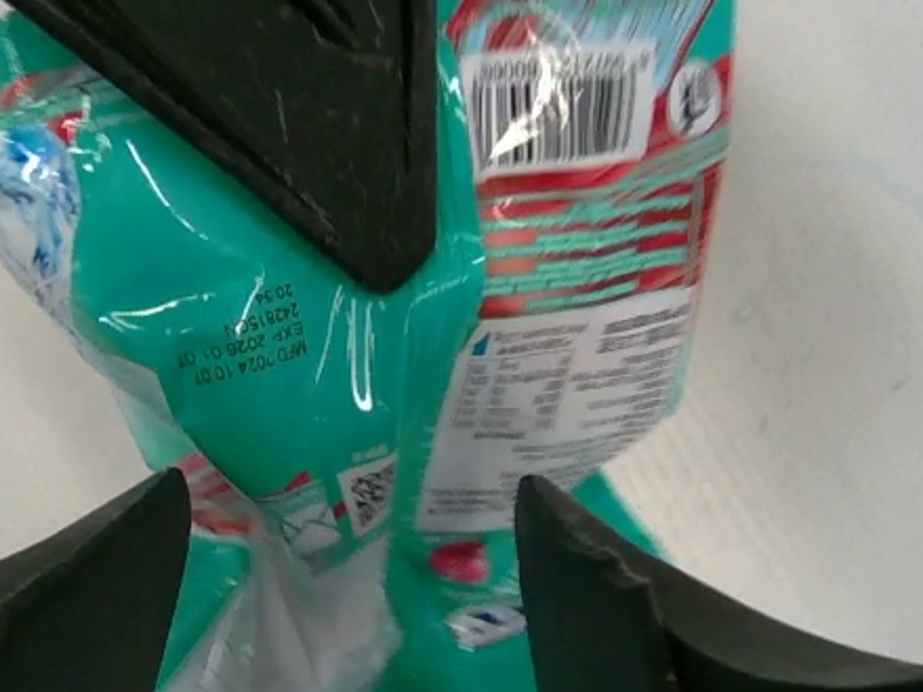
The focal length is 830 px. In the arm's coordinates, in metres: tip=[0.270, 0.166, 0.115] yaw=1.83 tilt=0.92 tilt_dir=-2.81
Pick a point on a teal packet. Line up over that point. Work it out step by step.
Teal packet: pixel (350, 617)
Where the gripper would land: (350, 495)
Gap right in the picture ≈ -0.001 m
Gap up in the picture ≈ -0.024 m
Picture right, in the arm's axes = (cos(yaw), sin(yaw)) = (cos(1.83), sin(1.83)) = (-0.256, 0.967)
Picture up, in the arm's axes = (-sin(yaw), cos(yaw)) = (-0.967, -0.256)
Move = gap right × picture right + gap up × picture up = -0.001 × (-0.256, 0.967) + (-0.024) × (-0.967, -0.256) = (0.023, 0.005) m
Target = tip + move = (0.270, 0.166) + (0.023, 0.005) = (0.293, 0.171) m
Length of the move = √(0.023² + 0.005²) = 0.024 m
Lined up to begin with (within 0.02 m)? 0.024 ≥ 0.02, so no
